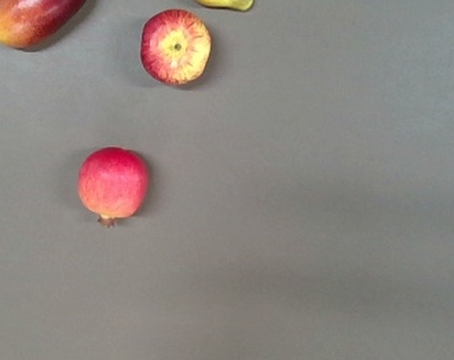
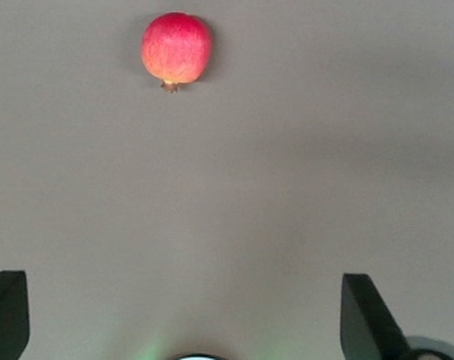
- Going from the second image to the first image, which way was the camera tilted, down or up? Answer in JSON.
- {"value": "up"}
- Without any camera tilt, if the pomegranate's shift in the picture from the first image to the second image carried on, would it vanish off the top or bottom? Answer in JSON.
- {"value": "top"}
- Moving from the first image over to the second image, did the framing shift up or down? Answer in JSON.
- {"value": "down"}
